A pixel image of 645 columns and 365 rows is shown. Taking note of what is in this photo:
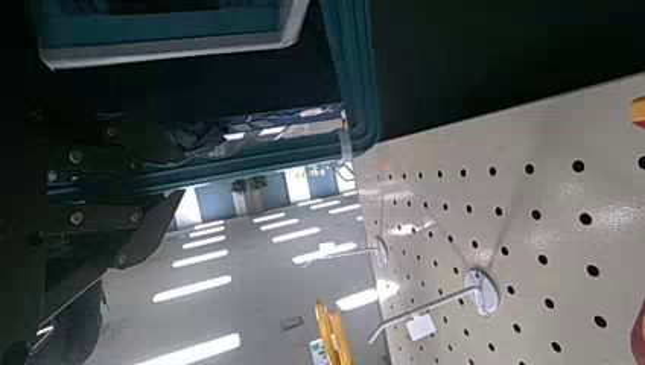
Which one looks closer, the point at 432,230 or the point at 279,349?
the point at 432,230

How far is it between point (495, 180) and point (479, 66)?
0.287ft

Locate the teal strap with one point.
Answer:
(353, 76)

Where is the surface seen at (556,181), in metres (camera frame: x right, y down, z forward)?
(0.132, -0.003, 0.187)

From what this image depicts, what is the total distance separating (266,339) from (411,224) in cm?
333.0

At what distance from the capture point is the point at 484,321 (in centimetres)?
26.6

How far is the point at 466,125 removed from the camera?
0.796 ft

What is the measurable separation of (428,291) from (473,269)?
8.4 cm

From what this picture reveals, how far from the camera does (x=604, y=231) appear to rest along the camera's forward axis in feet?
0.55

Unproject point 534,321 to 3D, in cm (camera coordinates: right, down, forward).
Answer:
(14.1, 9.1, 21.9)

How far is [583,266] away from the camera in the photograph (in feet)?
0.60

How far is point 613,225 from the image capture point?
0.16 metres

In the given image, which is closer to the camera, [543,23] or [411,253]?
[543,23]

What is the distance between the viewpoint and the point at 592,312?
182 mm

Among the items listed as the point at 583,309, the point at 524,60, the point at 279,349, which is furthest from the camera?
the point at 279,349

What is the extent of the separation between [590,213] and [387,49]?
25.5cm

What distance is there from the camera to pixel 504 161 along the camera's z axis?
21.7 cm

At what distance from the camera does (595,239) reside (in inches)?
6.81
